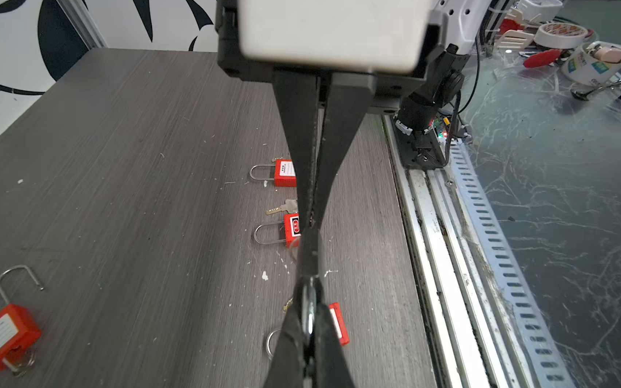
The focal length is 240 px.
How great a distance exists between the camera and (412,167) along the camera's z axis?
41.5cm

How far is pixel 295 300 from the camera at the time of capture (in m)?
0.090

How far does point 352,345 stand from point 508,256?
239 millimetres

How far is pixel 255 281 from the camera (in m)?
0.312

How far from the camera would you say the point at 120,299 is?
296 millimetres

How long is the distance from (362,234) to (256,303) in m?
0.164

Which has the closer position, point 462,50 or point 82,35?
point 462,50

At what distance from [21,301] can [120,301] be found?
115mm

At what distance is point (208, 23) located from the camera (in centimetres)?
61.0

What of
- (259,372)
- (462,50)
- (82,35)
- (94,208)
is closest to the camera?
(259,372)

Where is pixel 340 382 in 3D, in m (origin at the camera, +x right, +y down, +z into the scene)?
(0.007, 0.043, 0.063)

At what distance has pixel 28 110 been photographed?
47.1cm

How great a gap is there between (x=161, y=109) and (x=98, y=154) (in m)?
0.135

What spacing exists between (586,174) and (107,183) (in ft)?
2.592

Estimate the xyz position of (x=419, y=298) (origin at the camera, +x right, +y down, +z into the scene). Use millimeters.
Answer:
(137, 122, 318)

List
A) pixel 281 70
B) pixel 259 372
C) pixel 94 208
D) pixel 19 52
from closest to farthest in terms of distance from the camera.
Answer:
1. pixel 281 70
2. pixel 259 372
3. pixel 94 208
4. pixel 19 52

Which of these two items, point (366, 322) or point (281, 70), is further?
point (366, 322)

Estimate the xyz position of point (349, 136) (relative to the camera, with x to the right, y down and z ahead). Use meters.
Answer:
(0.018, -0.025, 0.110)

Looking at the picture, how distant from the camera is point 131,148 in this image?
42.4cm

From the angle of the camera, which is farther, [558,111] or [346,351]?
[558,111]

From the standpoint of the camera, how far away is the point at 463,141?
0.453m

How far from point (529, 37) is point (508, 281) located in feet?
2.159

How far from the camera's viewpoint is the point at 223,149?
0.429m
